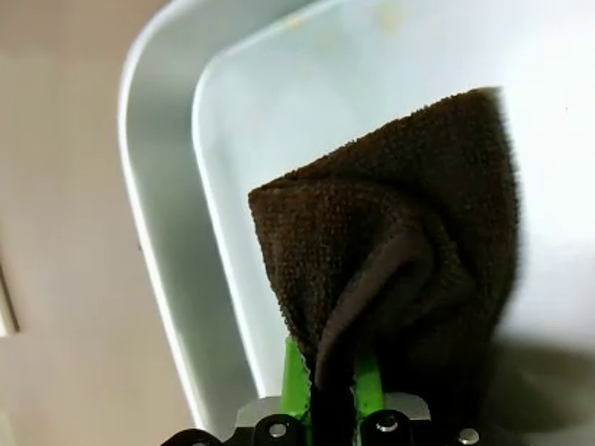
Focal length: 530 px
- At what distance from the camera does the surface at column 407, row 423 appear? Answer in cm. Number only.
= 9.5
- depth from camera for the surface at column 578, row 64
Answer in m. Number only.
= 0.108
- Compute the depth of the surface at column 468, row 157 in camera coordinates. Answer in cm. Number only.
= 12.1
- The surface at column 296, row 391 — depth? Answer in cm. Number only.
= 11.5
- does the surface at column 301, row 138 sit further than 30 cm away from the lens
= no
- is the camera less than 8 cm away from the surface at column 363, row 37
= no
